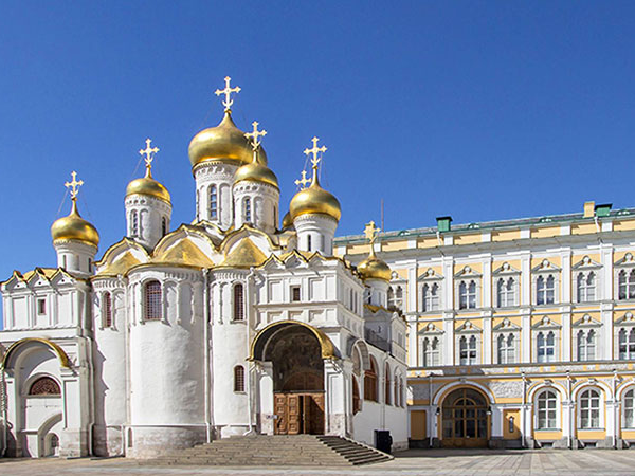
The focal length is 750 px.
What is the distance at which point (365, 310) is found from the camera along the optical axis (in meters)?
36.4

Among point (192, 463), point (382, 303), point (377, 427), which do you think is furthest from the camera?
point (382, 303)

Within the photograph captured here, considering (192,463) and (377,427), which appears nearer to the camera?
(192,463)

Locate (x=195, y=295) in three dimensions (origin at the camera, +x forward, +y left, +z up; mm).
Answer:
(30209, 4827, -2285)

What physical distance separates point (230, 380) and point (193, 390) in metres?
1.55

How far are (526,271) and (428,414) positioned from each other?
31.5 feet

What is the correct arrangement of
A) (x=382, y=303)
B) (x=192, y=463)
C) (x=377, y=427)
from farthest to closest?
(x=382, y=303) > (x=377, y=427) > (x=192, y=463)

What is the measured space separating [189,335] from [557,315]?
2082cm

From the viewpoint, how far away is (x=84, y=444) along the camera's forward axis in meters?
31.1

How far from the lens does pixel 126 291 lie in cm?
3173

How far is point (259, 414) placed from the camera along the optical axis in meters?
28.5

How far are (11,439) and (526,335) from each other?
84.8 feet

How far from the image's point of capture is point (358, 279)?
32.0 metres

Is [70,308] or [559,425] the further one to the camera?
[559,425]

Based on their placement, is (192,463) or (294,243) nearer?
(192,463)

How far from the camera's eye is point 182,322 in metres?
30.1

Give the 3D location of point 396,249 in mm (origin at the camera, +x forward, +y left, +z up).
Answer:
(44620, -4682, -661)

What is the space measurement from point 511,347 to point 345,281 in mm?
15439

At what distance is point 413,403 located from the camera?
137ft

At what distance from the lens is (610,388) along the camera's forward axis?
125ft

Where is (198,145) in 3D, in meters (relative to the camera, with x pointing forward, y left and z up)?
(35.46, 5.52, 4.30)

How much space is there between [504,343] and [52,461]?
2380 centimetres

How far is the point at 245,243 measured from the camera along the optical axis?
31.2 meters
